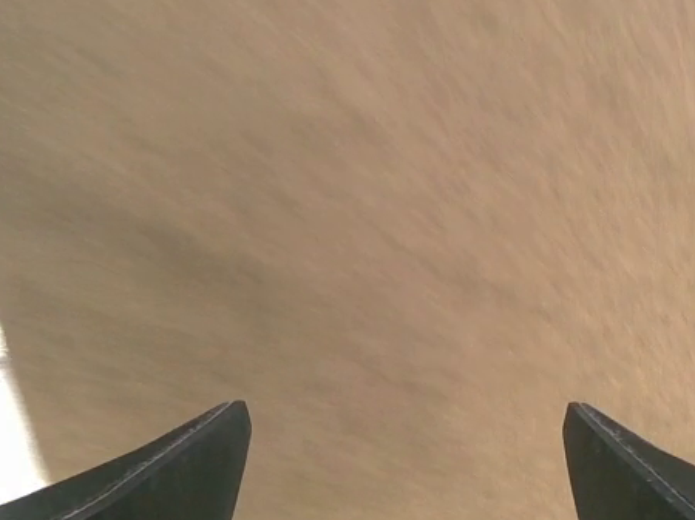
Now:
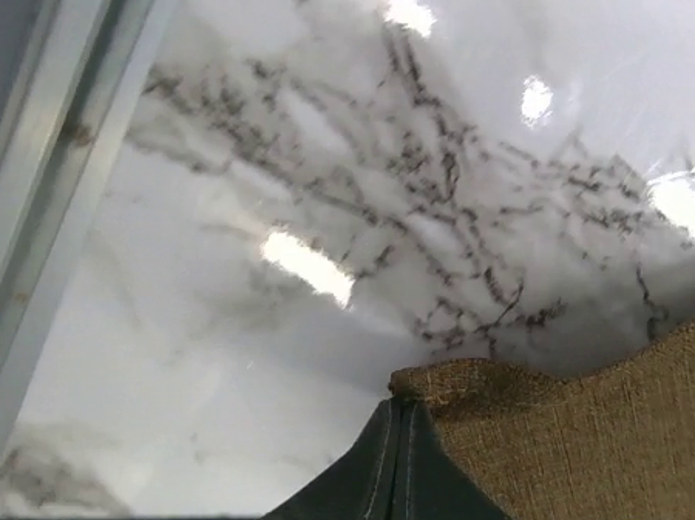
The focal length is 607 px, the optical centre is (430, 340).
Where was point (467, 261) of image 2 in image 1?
out of view
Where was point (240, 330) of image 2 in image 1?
out of view
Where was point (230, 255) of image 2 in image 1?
out of view
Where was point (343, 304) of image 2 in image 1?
out of view
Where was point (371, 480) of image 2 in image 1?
on the gripper
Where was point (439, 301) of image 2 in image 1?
out of view
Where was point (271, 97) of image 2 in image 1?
out of view
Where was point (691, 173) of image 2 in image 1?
out of view
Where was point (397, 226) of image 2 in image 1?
out of view
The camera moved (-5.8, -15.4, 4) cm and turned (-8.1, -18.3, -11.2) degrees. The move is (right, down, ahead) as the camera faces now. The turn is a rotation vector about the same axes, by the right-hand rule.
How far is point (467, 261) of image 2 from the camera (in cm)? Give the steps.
Match in image 1: out of view, so can't triangulate
Estimated depth ≈ 14.4 cm
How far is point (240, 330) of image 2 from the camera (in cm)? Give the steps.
Match in image 1: out of view, so can't triangulate
Estimated depth ≈ 15.3 cm
